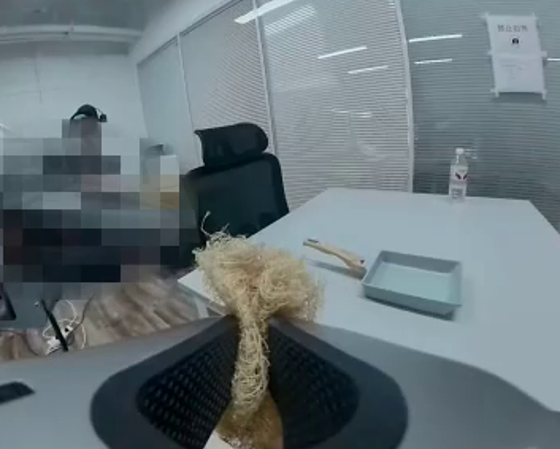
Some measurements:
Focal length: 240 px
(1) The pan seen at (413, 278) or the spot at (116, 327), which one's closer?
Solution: pan seen at (413, 278)
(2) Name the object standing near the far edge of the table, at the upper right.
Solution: A plastic bottle.
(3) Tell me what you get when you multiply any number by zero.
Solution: Multiplying any number by zero gives zero.
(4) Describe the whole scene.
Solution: A gripper holds a bundle of tan, stringy fibres in front of a white table in an office. On the table are a shallow blue-grey tray, a wooden-handled brush and a plastic bottle, with a black office chair beside it. Behind are glass partitions with blinds, and the left side of the picture is partly pixelated.
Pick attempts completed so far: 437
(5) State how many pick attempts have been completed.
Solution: 437 pick attempts.
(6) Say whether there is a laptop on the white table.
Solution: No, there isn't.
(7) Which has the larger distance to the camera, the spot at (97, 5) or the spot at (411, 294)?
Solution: spot at (97, 5)
